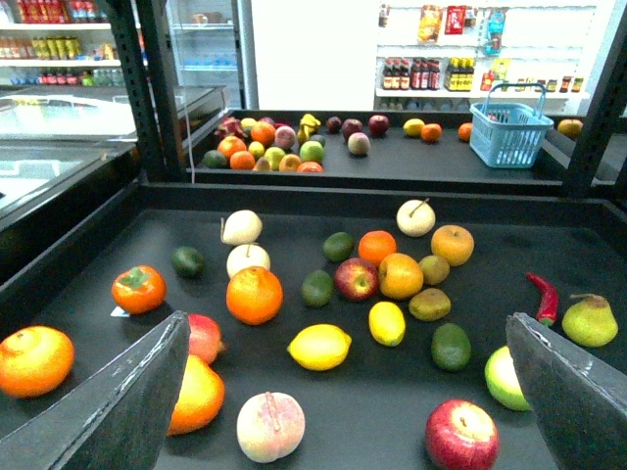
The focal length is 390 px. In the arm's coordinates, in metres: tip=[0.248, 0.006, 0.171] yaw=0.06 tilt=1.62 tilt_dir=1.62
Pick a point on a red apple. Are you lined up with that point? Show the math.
Red apple: at (460, 437)
Going straight down, the gripper lands: below the picture
Offset right in the picture ~ 0.157 m
Offset up in the picture ~ 0.222 m
Picture right, in the arm's axes = (cos(yaw), sin(yaw)) = (cos(0.06), sin(0.06)) = (0.998, 0.060)
Picture up, in the arm's axes = (-sin(yaw), cos(yaw)) = (-0.060, 0.998)
Move = offset right * picture right + offset up * picture up = 0.157 * (0.998, 0.060) + 0.222 * (-0.060, 0.998) = (0.143, 0.231) m
Goal = tip + move = (0.248, 0.006) + (0.143, 0.231) = (0.391, 0.237) m
Length of the move = sqrt(0.143**2 + 0.231**2) = 0.272 m
Lined up (within 0.02 m)? 0.272 >= 0.02, so no
